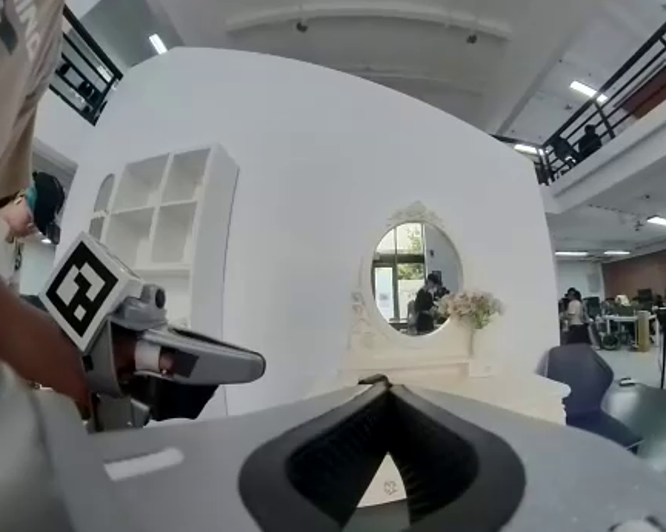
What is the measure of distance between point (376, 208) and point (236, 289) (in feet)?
2.680

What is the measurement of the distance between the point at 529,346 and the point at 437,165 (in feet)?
3.670

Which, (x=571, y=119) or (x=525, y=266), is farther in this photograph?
(x=571, y=119)

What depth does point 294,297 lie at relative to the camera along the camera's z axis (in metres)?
1.131

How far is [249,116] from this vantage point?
1397 millimetres

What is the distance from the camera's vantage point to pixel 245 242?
4.036ft

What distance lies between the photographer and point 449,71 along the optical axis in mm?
3305

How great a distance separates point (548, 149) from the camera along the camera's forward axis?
2.606 metres

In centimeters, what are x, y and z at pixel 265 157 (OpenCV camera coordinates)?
(-40.6, -62.0, 130.8)

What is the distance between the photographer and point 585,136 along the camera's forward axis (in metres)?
1.736

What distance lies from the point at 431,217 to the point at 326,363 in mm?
860

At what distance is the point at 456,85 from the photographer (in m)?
3.551

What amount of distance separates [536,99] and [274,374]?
18.950 ft

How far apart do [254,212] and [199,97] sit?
1.219 meters

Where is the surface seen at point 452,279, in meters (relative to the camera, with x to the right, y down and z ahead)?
(0.586, 0.063, 1.041)

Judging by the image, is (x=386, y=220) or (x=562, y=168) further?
(x=562, y=168)

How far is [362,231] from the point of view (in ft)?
3.693

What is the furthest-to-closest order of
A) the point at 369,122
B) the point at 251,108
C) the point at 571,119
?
the point at 571,119
the point at 251,108
the point at 369,122

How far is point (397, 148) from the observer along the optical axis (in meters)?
1.182

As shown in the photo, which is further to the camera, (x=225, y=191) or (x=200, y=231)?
(x=225, y=191)

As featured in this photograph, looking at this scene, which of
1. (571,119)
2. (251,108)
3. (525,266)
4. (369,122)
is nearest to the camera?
(525,266)

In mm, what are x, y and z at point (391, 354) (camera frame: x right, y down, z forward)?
(253, 401, 983)

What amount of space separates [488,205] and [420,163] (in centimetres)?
43.7
